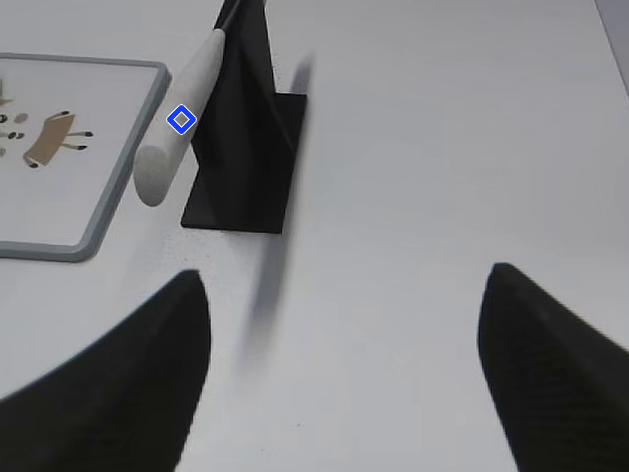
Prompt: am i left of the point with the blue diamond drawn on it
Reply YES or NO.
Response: NO

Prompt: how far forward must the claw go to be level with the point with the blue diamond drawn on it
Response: 17.7 cm

